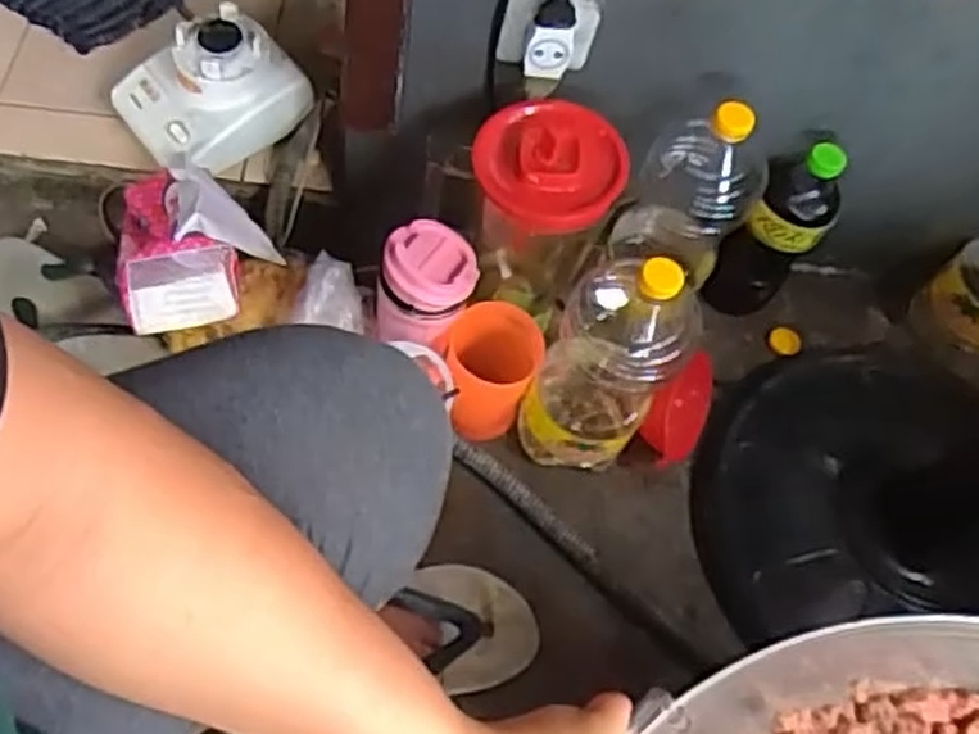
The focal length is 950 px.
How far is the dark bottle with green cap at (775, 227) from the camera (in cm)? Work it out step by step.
Endpoints: (833, 138), (729, 316)
Real span ≈ 19.9 cm
Span in pixels = √((833 - 729)² + (316 - 138)²) = 206 px
Distance = focal length · real span / span in pixels = 950 · 19.9 / 206 = 91.8 cm
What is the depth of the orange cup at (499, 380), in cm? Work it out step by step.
Endpoints: (489, 301), (489, 441)
Real span ≈ 13.1 cm
Span in pixels = 441 - 301 = 140 px
Distance = focal length · real span / span in pixels = 950 · 13.1 / 140 = 88.9 cm
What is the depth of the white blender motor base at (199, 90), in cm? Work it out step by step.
Endpoints: (148, 154), (274, 40)
Real span ≈ 17.5 cm
Span in pixels = √((274 - 148)² + (154 - 40)²) = 170 px
Distance = focal length · real span / span in pixels = 950 · 17.5 / 170 = 97.8 cm
